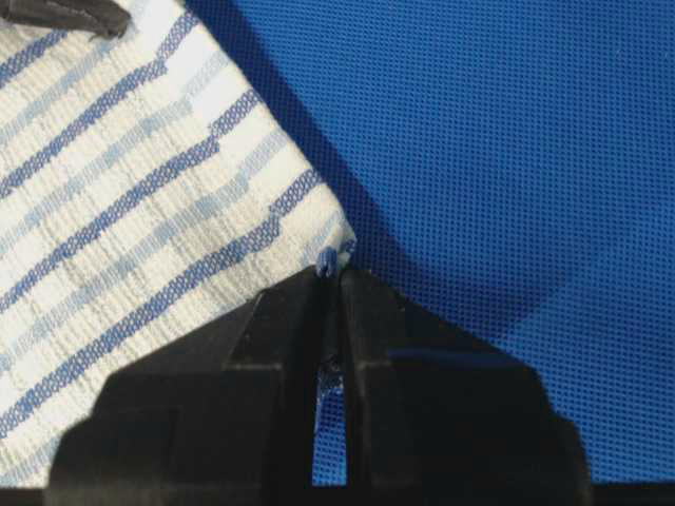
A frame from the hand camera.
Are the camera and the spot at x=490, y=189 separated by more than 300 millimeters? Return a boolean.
False
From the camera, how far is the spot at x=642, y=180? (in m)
0.166 meters.
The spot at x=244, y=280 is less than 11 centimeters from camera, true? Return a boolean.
False
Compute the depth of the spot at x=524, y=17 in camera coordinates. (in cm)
17.6 centimeters.
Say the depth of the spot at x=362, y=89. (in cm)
18.0 centimeters.
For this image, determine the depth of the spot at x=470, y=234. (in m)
0.170 meters.
